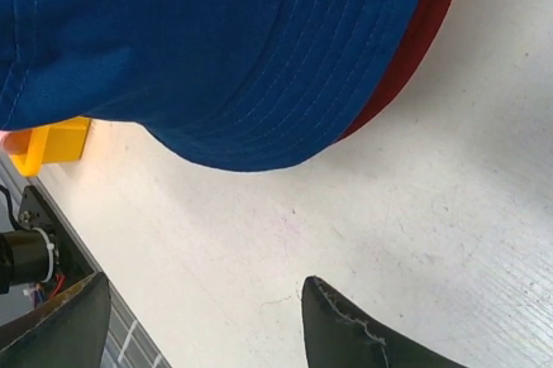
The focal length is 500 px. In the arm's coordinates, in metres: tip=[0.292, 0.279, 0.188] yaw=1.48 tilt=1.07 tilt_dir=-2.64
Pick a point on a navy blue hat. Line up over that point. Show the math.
Navy blue hat: at (243, 39)
Spot straight below the gripper: (438, 248)
Offset right in the picture ≈ -0.011 m
Offset up in the picture ≈ 0.080 m
Picture right, in the arm's axes = (cos(yaw), sin(yaw)) = (cos(1.48), sin(1.48)) = (0.091, 0.996)
Picture up, in the arm's axes = (-sin(yaw), cos(yaw)) = (-0.996, 0.091)
Move = offset right × picture right + offset up × picture up = -0.011 × (0.091, 0.996) + 0.080 × (-0.996, 0.091) = (-0.081, -0.004) m
Goal = tip + move = (0.292, 0.279) + (-0.081, -0.004) = (0.211, 0.275) m
Length of the move = √((-0.081)² + (-0.004)²) = 0.081 m
Already lined up (within 0.02 m)? 0.081 ≥ 0.02, so no
